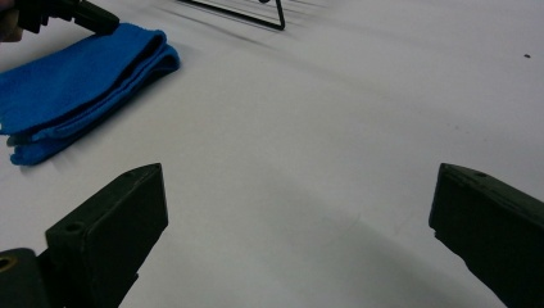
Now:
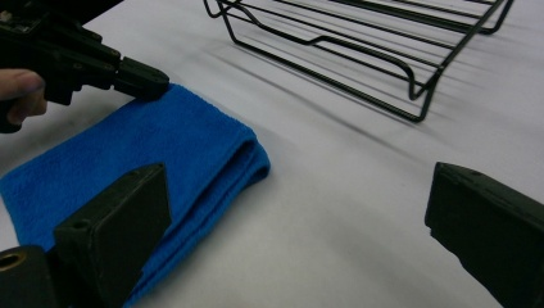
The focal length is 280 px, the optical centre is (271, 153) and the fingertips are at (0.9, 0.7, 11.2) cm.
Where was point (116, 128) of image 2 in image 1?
[76, 51]
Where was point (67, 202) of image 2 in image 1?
[33, 92]
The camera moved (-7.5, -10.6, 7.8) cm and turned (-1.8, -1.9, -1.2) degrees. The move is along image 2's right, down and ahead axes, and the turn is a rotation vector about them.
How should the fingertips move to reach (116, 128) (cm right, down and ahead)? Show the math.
Match in image 1: (76, 51)
Lens distortion: small
With the camera's turn undone = (76, 51) rotated by (1.8, 1.9, 1.2) degrees = (89, 39)
Parallax in y = 39 - 128 = -89 px
Pixels from centre = 39 - 153 = -114 px
Depth = (focal length * move down - pixels from centre * move ahead) / parallax = (280 * (-10.6) - (-114) * 7.8) / (-89) = (-2968 - (-889.2)) / (-89) = -2078.8 / (-89) = 23.4 cm
Right of the camera = (x - centre x) * depth / focal length = (116 - 271) * 23.4 / 280 = -13.0 cm
Down from the camera = (y - centre y) * depth / focal length = (128 - 153) * 23.4 / 280 = -2.1 cm
From the fingertips = (right, down, depth) - fingertips = (-13.0, -2.1, 23.4) - (0.9, 0.7, 11.2) = (-13.9, -2.8, 12.2) cm
Would the fingertips close on that exact spot? no
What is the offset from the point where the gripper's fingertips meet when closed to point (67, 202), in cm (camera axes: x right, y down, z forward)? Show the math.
Match in image 1: (33, 92)
Lens distortion: small
With the camera's turn undone = (33, 92) rotated by (1.8, 1.9, 1.2) degrees = (48, 80)
Parallax in y = 80 - 202 = -122 px
Pixels from centre = 80 - 153 = -73 px
Depth = (focal length * move down - pixels from centre * move ahead) / parallax = (280 * (-10.6) - (-73) * 7.8) / (-122) = (-2968 - (-569.4)) / (-122) = -2398.6 / (-122) = 19.7 cm
Right of the camera: about -14.5 cm
Down from the camera: about 3.4 cm
From the fingertips = (right, down, depth) - fingertips = (-14.5, 3.4, 19.7) - (0.9, 0.7, 11.2) = (-15.4, 2.7, 8.5) cm
Would the fingertips close on that exact spot? no
